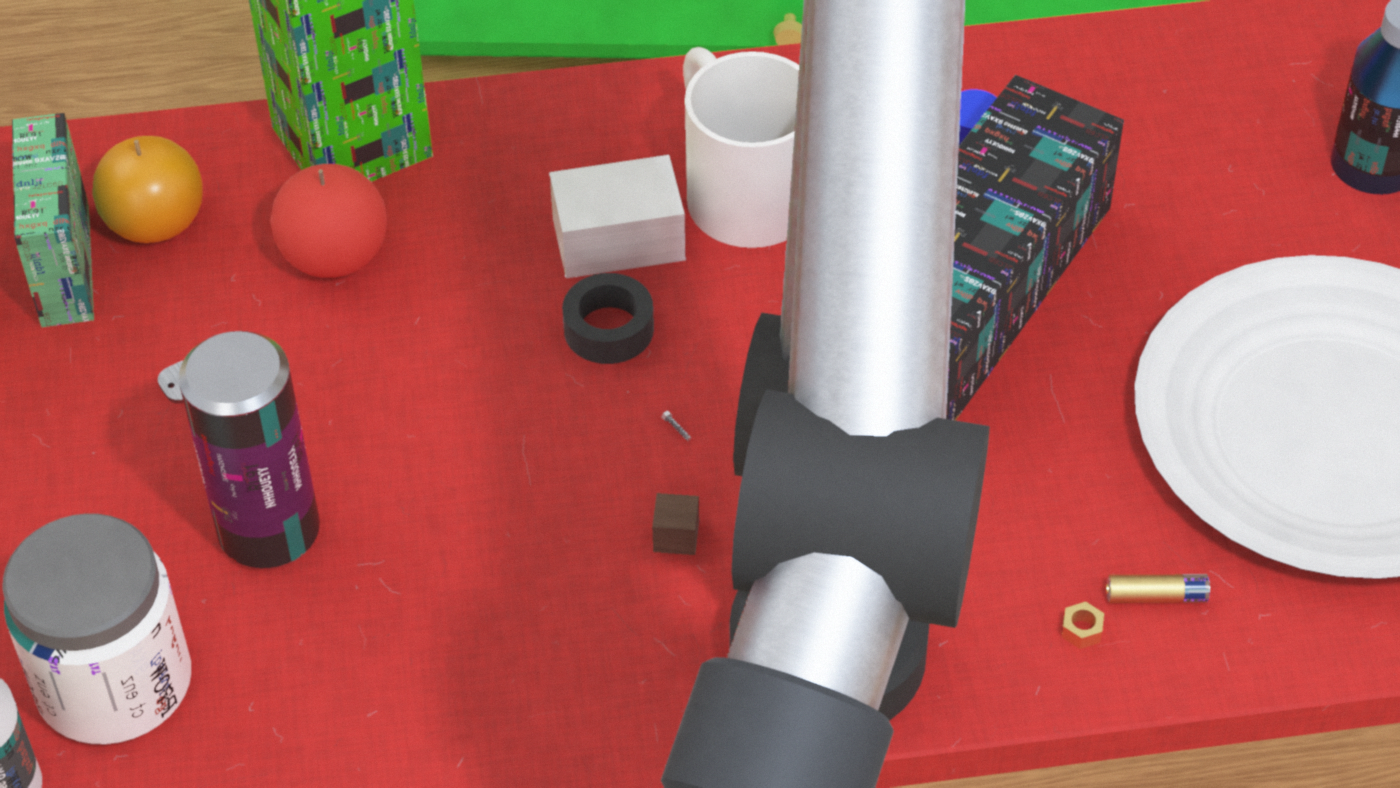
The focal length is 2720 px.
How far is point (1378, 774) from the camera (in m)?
2.15
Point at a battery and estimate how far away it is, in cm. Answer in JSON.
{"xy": [1157, 588], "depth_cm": 136.6}
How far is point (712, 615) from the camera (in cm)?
137.5
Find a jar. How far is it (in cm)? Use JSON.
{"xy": [96, 628], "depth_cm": 125.9}
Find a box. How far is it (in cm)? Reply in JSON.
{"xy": [52, 220], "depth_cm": 145.0}
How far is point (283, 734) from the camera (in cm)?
133.3
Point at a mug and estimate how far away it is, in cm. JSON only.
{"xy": [734, 172], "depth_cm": 148.8}
